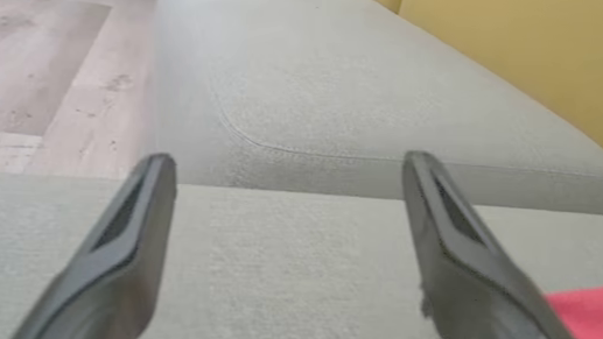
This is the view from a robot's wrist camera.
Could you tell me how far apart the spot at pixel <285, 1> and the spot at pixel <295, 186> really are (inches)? About 23.2 inches.
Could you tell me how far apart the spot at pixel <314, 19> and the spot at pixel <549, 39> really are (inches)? About 16.1 inches.
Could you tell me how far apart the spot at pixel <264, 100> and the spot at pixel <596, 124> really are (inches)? About 21.0 inches.
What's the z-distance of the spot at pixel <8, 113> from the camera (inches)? It's roughly 47.9 inches from the lens.
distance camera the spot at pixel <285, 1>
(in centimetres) 105.9 centimetres.
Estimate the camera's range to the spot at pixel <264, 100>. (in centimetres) It's roughly 63.6 centimetres from the lens.
